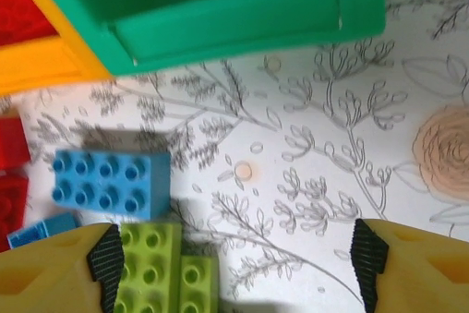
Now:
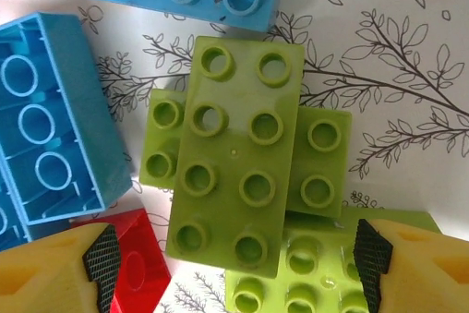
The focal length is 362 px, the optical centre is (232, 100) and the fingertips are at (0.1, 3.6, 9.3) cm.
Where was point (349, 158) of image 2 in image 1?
[224, 285]
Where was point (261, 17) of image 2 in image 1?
[145, 212]
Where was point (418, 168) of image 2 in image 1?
[266, 289]
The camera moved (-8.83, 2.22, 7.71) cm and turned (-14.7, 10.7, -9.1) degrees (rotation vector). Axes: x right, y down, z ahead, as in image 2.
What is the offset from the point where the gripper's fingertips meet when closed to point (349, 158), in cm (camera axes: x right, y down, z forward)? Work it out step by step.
Match in image 1: (224, 285)
Lens distortion: small
Without the rotation = (224, 285) rotated by (14.7, -10.7, 9.1) degrees = (138, 174)
Shift in x = 138 - 349 = -211 px
Pixels from centre = 138 - 232 = -94 px
Depth = (focal length * move right - pixels from centre * move ahead) / shift = (362 * (-8.83) - (-94) * 7.71) / (-211) = (-3196.46 - (-724.74)) / (-211) = -2471.72 / (-211) = 11.7 cm
Right of the camera = (x - centre x) * depth / focal length = (349 - 232) * 11.7 / 362 = 3.8 cm
Down from the camera = (y - centre y) * depth / focal length = (158 - 100) * 11.7 / 362 = 1.9 cm
Offset = (right, down, depth) - fingertips = (3.8, 1.9, 11.7) - (0.1, 3.6, 9.3) = (3.7, -1.7, 2.4) cm
Between the fingers? no
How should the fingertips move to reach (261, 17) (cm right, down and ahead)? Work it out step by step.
Match in image 1: (145, 212)
Lens distortion: small
Without the rotation = (145, 212) rotated by (14.7, -10.7, 9.1) degrees = (64, 99)
Shift in x = 64 - 261 = -197 px
Pixels from centre = 64 - 232 = -168 px
Depth = (focal length * move right - pixels from centre * move ahead) / shift = (362 * (-8.83) - (-168) * 7.71) / (-197) = (-3196.46 - (-1295.28)) / (-197) = -1901.18 / (-197) = 9.7 cm
Right of the camera = (x - centre x) * depth / focal length = (261 - 232) * 9.7 / 362 = 0.8 cm
Down from the camera = (y - centre y) * depth / focal length = (17 - 100) * 9.7 / 362 = -2.2 cm
Offset = (right, down, depth) - fingertips = (0.8, -2.2, 9.7) - (0.1, 3.6, 9.3) = (0.7, -5.8, 0.4) cm
Between the fingers? no
